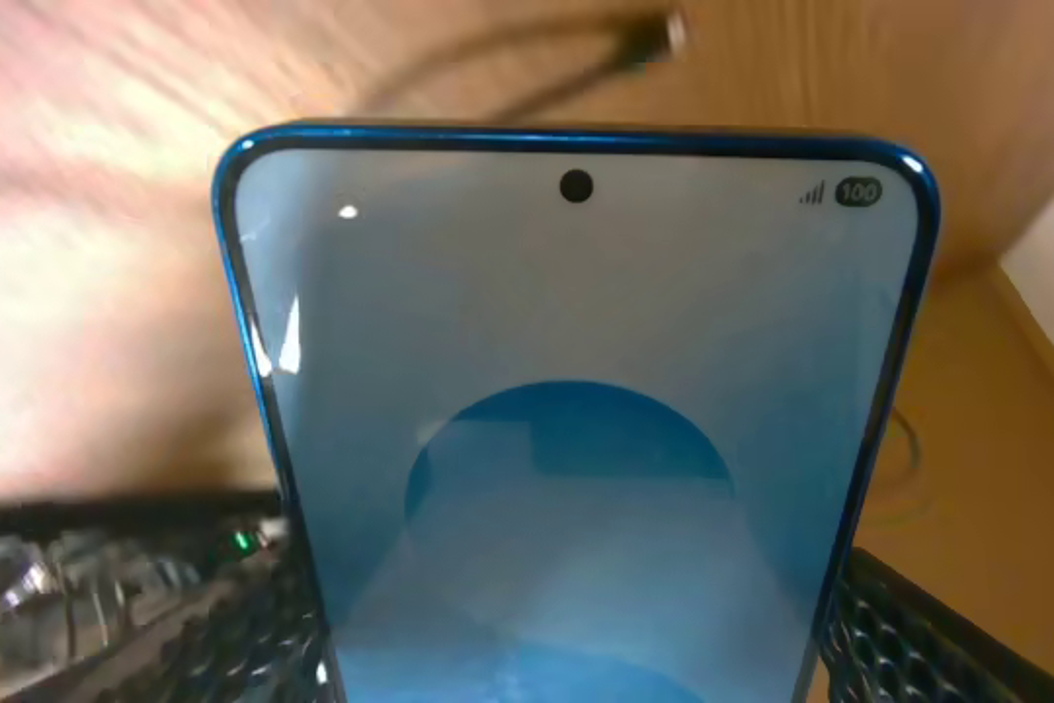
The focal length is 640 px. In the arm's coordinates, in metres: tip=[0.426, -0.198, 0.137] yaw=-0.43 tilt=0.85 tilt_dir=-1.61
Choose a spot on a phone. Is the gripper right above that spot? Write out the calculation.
Phone: pixel (576, 321)
Spot straight below the gripper: (578, 577)
Error right in the image ≈ 0.011 m
Error up in the image ≈ 0.035 m
Image right, in the arm's axes = (cos(yaw), sin(yaw)) = (cos(-0.43), sin(-0.43)) = (0.909, -0.417)
Image up, in the arm's axes = (-sin(yaw), cos(yaw)) = (0.417, 0.909)
Move = error right × image right + error up × image up = 0.011 × (0.909, -0.417) + 0.035 × (0.417, 0.909) = (0.025, 0.027) m
New position = tip + move = (0.426, -0.198) + (0.025, 0.027) = (0.451, -0.171) m
Length of the move = √(0.025² + 0.027²) = 0.037 m
Lined up (within 0.02 m)? 0.037 ≥ 0.02, so no
